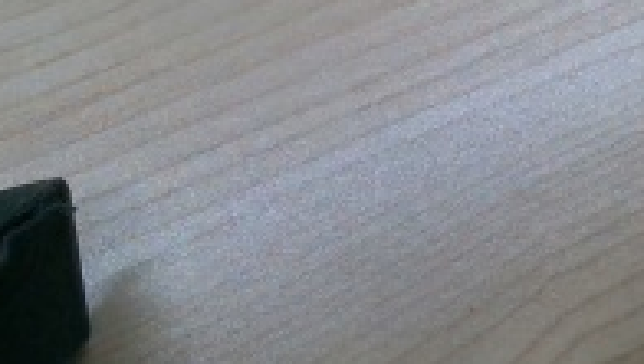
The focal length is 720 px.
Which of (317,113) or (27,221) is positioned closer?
(27,221)

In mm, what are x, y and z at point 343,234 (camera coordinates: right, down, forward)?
(3, 8, 105)

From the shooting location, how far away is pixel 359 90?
11.5 cm

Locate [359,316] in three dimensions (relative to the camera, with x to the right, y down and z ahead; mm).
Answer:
(5, 19, 100)

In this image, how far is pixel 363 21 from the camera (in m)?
0.12

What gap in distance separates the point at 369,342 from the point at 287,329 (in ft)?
0.04

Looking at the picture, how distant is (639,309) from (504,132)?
33 millimetres

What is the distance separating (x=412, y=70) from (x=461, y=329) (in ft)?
0.14

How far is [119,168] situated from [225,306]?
28mm

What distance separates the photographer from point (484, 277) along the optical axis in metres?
0.10

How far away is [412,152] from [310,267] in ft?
0.08

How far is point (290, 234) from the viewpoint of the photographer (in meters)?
0.10

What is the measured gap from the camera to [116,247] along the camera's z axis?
0.347 ft

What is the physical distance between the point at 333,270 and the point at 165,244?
0.03 m

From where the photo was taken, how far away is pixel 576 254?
0.10 metres

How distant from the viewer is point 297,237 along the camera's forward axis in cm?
10.5

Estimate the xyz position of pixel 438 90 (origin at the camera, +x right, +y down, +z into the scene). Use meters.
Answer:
(0.019, -0.015, 0.114)

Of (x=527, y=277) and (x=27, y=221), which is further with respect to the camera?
(x=527, y=277)

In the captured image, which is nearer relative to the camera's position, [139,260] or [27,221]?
[27,221]

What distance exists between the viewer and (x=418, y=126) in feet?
0.37

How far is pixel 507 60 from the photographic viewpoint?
11.6 cm
